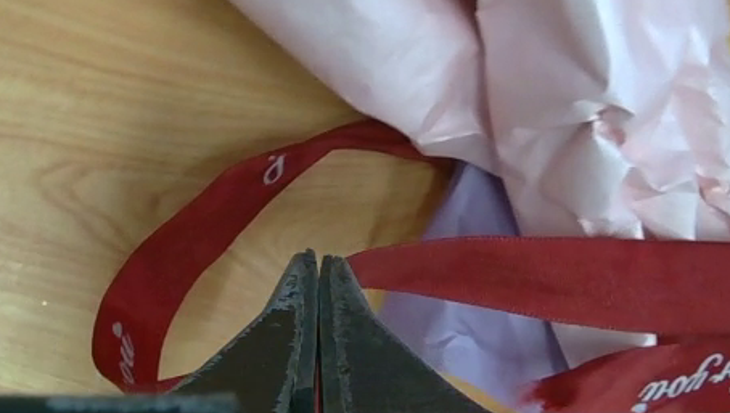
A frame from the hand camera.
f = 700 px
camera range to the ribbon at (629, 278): 17.8 centimetres
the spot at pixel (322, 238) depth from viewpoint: 21.2 centimetres
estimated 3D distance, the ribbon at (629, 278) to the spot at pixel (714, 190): 4.2 centimetres
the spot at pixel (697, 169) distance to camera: 19.1 centimetres
